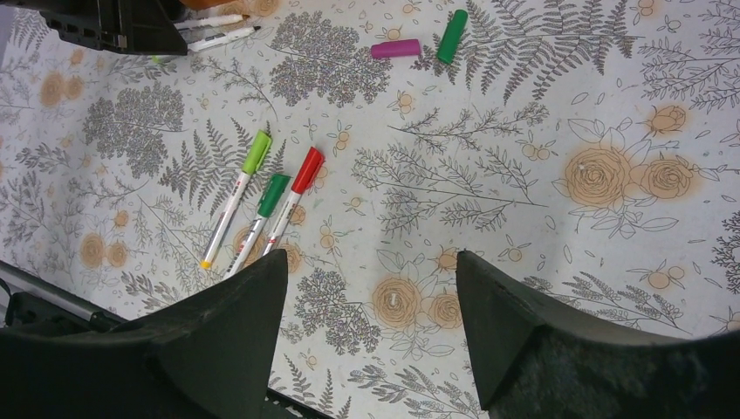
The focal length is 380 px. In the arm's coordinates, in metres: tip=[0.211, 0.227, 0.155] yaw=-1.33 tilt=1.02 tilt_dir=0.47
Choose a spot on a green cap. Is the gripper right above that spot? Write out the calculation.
Green cap: pixel (260, 144)
Going straight down, the gripper lands at: (442, 254)
Offset right in the image ~ -0.163 m
Offset up in the image ~ 0.100 m
Image right, in the arm's axes = (cos(yaw), sin(yaw)) = (cos(-1.33), sin(-1.33)) = (0.238, -0.971)
Image up, in the arm's axes = (-sin(yaw), cos(yaw)) = (0.971, 0.238)
Move = offset right * image right + offset up * image up = -0.163 * (0.238, -0.971) + 0.100 * (0.971, 0.238) = (0.058, 0.182) m
New position = tip + move = (0.211, 0.227) + (0.058, 0.182) = (0.269, 0.409) m
Length of the move = sqrt(0.058**2 + 0.182**2) = 0.191 m
Lined up (within 0.02 m)? 0.191 >= 0.02, so no
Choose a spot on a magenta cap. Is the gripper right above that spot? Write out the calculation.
Magenta cap: pixel (396, 48)
Going straight down, the gripper lands at: (442, 254)
Offset right in the image ~ -0.032 m
Offset up in the image ~ 0.167 m
Image right, in the arm's axes = (cos(yaw), sin(yaw)) = (cos(-1.33), sin(-1.33)) = (0.238, -0.971)
Image up, in the arm's axes = (-sin(yaw), cos(yaw)) = (0.971, 0.238)
Move = offset right * image right + offset up * image up = -0.032 * (0.238, -0.971) + 0.167 * (0.971, 0.238) = (0.155, 0.071) m
New position = tip + move = (0.211, 0.227) + (0.155, 0.071) = (0.366, 0.298) m
Length of the move = sqrt(0.155**2 + 0.071**2) = 0.170 m
Lined up (within 0.02 m)? 0.170 >= 0.02, so no
